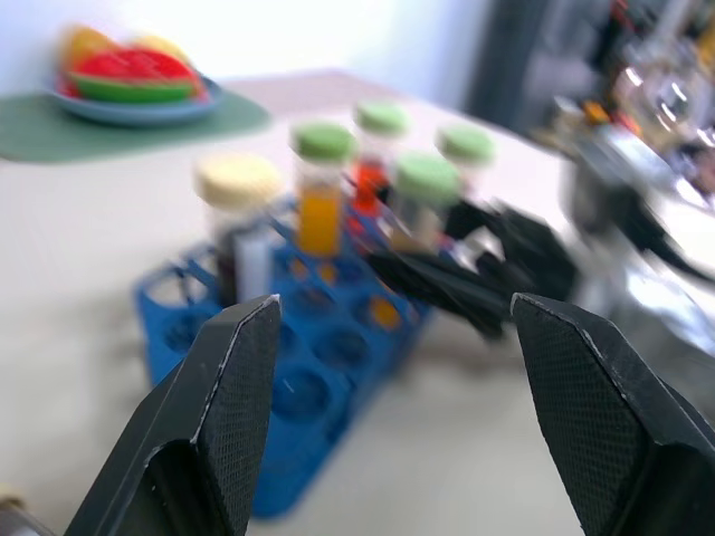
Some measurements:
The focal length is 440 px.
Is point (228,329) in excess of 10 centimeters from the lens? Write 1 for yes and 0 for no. 0
